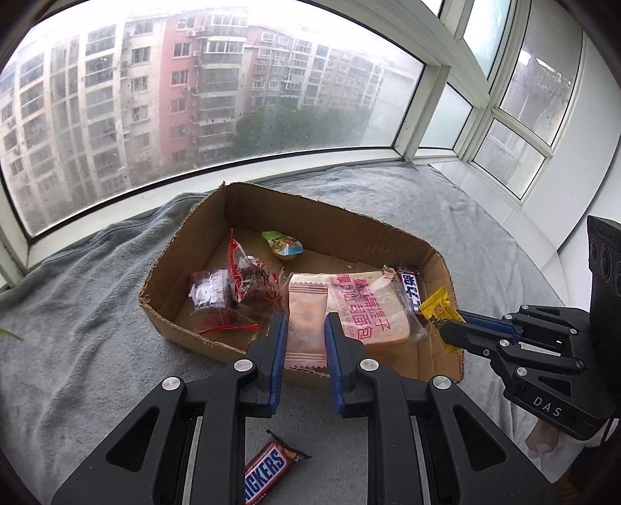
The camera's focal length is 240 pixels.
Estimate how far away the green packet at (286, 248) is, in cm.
24.7
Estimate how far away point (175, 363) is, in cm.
16.3
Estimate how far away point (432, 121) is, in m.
0.652
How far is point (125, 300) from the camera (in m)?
0.183
